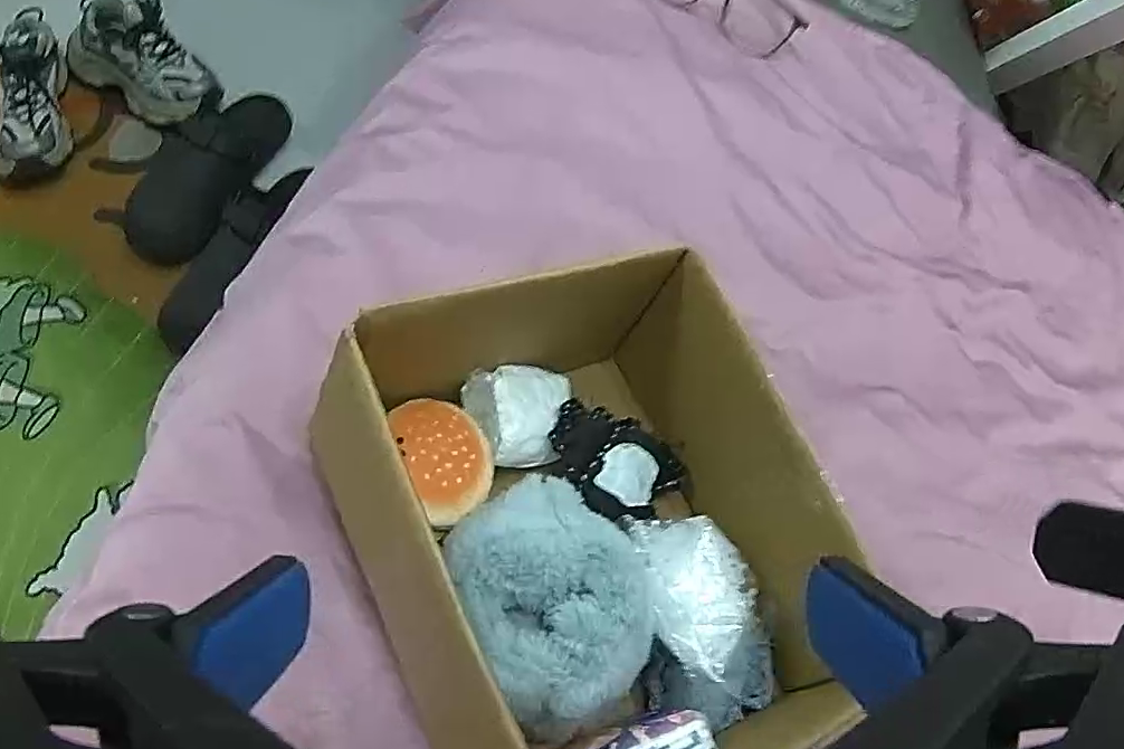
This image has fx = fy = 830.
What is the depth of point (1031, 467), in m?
0.47
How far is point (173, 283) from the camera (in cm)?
87.3
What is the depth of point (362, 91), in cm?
112.7
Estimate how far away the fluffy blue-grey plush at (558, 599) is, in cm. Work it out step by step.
Physical size ~ 8.8 cm
Endpoints: (503, 494), (612, 702)
Size in pixels = sqrt((612 - 503)**2 + (702 - 494)**2) = 235 px
Depth = focal length * physical size / size in pixels = 830 * 8.8 / 235 = 31.1 cm
